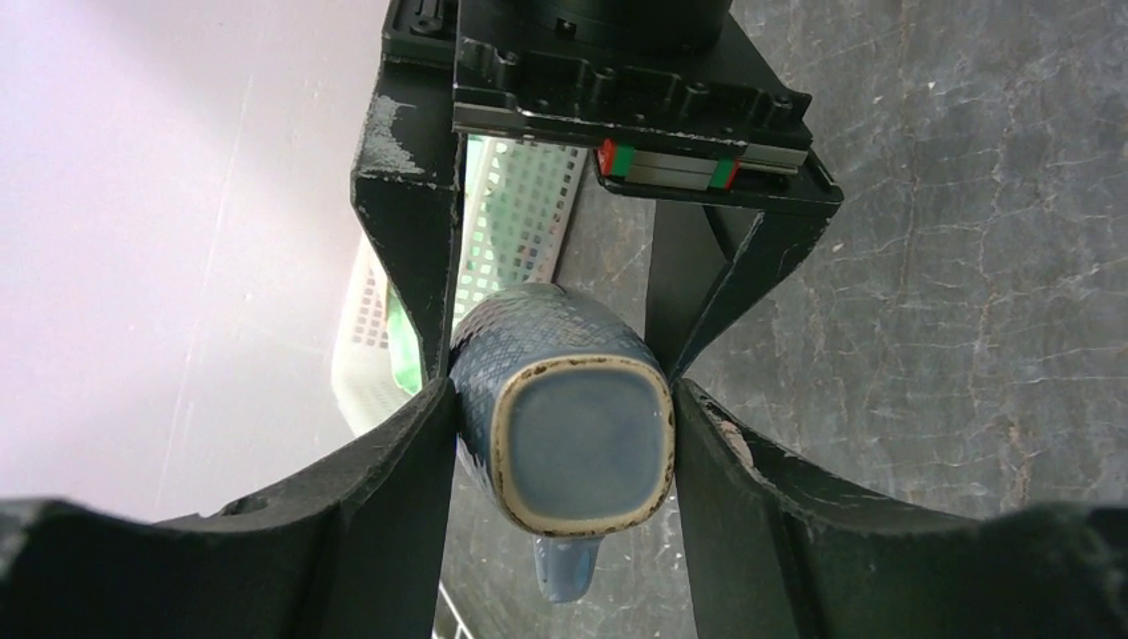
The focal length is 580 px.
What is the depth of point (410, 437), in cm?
10.3
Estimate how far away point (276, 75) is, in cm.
58.4
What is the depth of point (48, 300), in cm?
50.1
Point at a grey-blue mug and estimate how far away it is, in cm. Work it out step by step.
Pixel: (565, 449)
Endpoints: (478, 481), (659, 369)
Size in pixels = √((659 − 478)² + (481 − 369)²) = 213 px
Actual size ≈ 4.9 cm
Depth = focal length × actual size / size in pixels = 580 × 4.9 / 213 = 13.3 cm
